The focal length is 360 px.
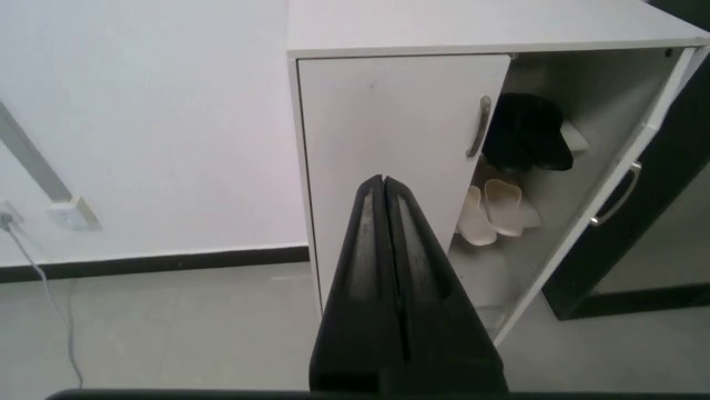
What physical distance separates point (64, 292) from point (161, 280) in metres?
0.26

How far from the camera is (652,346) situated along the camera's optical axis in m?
0.99

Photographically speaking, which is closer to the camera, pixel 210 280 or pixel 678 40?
pixel 678 40

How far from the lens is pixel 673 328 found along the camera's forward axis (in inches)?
40.24

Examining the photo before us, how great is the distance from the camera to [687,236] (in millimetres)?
781

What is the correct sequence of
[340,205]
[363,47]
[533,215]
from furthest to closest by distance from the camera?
1. [533,215]
2. [340,205]
3. [363,47]

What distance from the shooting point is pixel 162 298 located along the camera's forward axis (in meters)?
1.01

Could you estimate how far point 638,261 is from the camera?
0.83m

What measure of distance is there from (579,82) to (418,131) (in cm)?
39.0

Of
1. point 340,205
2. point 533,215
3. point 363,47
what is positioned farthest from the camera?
point 533,215

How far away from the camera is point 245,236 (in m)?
1.01

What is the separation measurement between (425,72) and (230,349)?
0.83 meters

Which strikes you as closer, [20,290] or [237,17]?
[237,17]

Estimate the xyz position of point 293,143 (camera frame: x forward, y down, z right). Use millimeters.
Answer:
(800, -134, -133)

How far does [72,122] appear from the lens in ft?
2.34

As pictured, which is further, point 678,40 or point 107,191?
point 107,191

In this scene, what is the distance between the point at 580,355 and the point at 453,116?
862mm

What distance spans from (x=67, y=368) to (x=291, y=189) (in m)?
0.70

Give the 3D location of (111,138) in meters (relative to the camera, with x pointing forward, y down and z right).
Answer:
(0.749, -0.137, -0.499)

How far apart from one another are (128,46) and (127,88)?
83 mm

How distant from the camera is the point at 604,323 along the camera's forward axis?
102.3cm

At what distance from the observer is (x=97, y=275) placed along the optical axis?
1.04 metres

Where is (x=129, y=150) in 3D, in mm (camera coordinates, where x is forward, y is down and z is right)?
(772, -116, -477)
